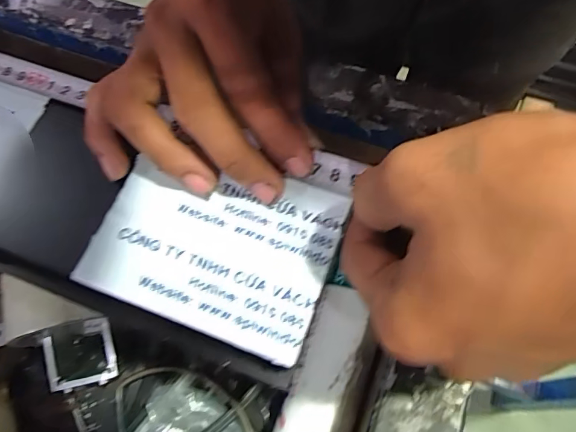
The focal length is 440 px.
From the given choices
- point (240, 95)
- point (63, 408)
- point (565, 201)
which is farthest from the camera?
point (63, 408)

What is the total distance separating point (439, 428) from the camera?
227 millimetres

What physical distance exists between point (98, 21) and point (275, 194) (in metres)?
0.237

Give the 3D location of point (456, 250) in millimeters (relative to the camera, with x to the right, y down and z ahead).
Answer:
(48, 10, 128)

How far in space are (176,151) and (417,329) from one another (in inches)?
5.20

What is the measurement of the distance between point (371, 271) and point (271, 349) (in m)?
0.057

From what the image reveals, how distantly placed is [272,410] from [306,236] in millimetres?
173

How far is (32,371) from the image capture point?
1.098 feet

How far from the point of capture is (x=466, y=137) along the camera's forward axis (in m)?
0.133

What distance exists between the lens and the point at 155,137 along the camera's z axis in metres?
0.204

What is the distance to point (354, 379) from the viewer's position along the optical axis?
0.290m

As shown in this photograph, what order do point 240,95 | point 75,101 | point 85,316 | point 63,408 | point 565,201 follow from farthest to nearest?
point 63,408 → point 85,316 → point 75,101 → point 240,95 → point 565,201

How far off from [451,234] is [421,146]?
3.0cm

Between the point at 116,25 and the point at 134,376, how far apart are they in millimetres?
264

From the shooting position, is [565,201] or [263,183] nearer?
[565,201]

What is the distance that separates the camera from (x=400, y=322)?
150mm

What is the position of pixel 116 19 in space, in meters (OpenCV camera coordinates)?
(-0.134, -0.154, 0.343)

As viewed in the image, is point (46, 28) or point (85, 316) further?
point (46, 28)

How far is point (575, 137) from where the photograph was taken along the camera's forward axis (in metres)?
0.116

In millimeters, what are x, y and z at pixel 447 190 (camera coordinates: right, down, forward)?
(46, -7, 130)

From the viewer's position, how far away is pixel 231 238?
214 mm

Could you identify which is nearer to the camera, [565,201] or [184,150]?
[565,201]

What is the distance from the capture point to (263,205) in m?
0.220
